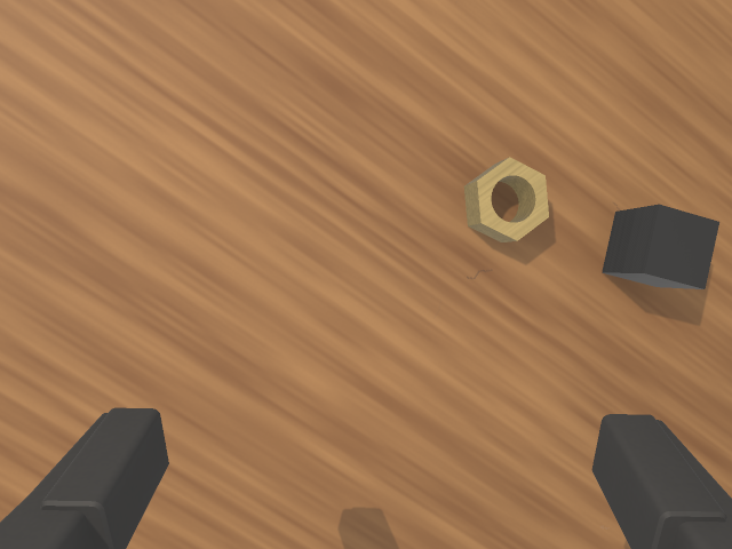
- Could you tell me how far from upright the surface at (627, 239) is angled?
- About 0 degrees
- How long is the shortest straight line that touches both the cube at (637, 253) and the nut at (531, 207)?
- About 3 cm
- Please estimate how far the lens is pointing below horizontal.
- About 80 degrees
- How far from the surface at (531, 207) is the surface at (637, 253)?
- About 4 cm
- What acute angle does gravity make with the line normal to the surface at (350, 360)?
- About 0 degrees
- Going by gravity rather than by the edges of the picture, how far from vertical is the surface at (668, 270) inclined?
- About 90 degrees
